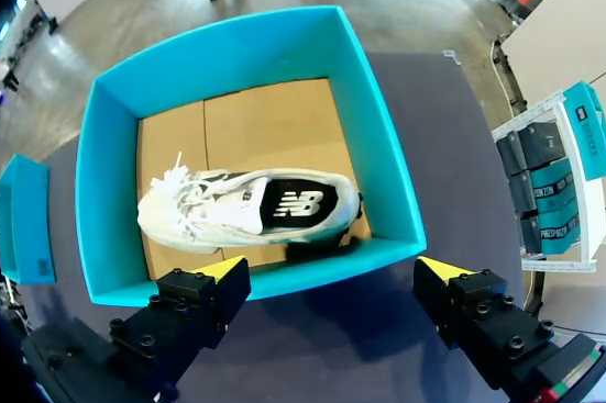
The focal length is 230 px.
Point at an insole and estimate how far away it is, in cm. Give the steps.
Pixel: (294, 203)
Endpoints: (298, 179), (298, 227)
Apparent span = 227 − 179 = 48 px
Physical span ≈ 4.6 cm
Distance = focal length × physical span ÷ apparent span = 230 × 4.6 ÷ 48 = 22.0 cm
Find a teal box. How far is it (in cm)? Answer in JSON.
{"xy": [231, 55], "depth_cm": 26.3}
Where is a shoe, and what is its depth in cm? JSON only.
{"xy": [206, 211], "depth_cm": 20.4}
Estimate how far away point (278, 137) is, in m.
0.331
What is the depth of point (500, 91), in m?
1.505
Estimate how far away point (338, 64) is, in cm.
28.9
